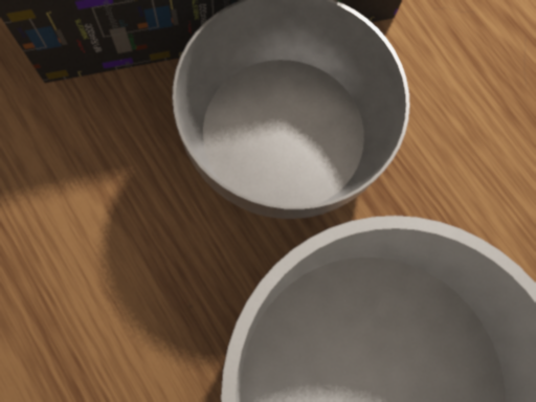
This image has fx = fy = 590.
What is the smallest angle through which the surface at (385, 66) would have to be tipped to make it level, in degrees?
87
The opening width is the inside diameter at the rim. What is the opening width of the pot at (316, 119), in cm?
9.9
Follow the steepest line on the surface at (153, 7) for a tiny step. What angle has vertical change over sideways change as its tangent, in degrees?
90
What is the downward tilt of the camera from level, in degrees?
74
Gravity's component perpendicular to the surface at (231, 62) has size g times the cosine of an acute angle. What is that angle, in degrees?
65
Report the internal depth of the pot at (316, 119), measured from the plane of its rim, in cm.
4.3
